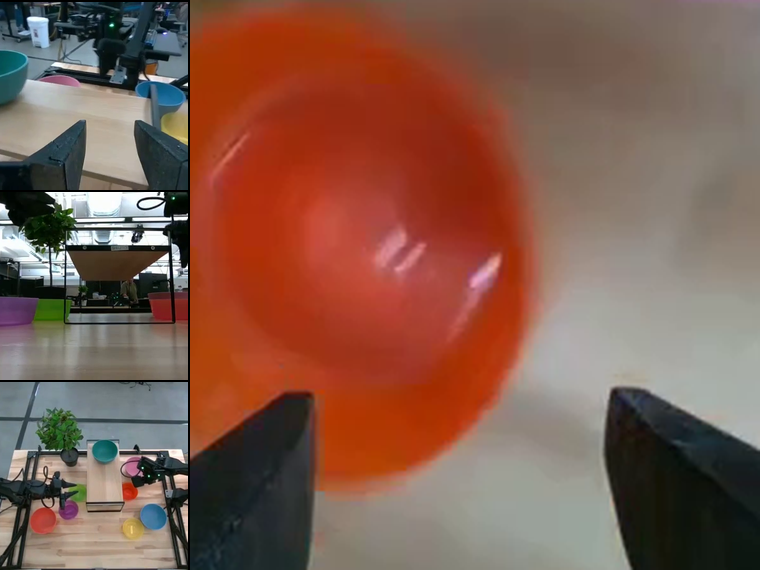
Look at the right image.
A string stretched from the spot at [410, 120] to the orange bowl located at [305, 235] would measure 0.05 meters.
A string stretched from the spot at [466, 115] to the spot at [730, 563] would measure 0.17 meters.
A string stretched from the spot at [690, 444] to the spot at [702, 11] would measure 0.16 meters.
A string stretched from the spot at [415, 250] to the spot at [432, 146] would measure 0.03 meters.
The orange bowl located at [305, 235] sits 0.25 meters from the camera.
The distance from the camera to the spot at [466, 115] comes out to 0.23 meters.
